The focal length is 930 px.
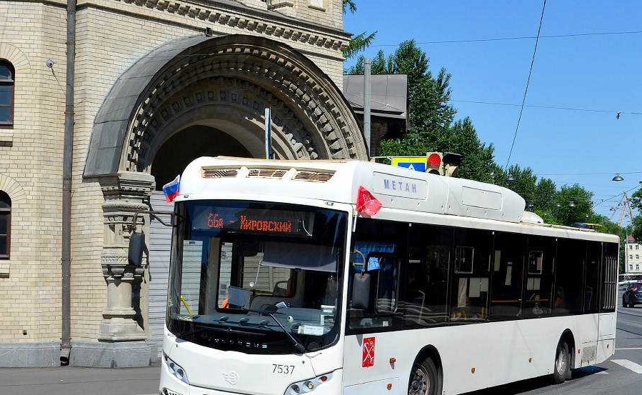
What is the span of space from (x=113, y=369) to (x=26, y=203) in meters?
3.50

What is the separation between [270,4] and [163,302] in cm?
790

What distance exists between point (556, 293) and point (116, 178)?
27.0 feet

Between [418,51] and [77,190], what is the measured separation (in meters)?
42.2

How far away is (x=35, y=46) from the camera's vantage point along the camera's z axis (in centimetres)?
1775

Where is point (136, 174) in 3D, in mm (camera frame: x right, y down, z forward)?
(-3479, -433, 17714)

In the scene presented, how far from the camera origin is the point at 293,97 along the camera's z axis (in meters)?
21.8

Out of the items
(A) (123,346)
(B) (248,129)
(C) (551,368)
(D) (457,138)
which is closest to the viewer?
(C) (551,368)

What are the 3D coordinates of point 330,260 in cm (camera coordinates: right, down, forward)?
(11, 66, 974)

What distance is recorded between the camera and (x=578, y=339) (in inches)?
620

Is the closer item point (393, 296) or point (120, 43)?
point (393, 296)

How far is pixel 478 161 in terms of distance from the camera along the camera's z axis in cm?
5350

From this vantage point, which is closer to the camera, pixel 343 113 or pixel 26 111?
pixel 26 111

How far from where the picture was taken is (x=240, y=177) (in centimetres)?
1034

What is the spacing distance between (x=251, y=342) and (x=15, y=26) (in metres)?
10.6

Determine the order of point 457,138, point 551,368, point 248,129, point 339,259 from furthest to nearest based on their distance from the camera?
point 457,138, point 248,129, point 551,368, point 339,259

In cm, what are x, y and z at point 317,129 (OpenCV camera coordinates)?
(-8, -163, 2230)

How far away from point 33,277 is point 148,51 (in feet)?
16.5

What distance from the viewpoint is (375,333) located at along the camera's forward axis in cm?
1019

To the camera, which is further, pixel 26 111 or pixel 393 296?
pixel 26 111

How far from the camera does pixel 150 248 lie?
1885cm

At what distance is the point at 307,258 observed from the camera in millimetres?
9778

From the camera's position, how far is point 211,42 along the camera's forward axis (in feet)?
62.3
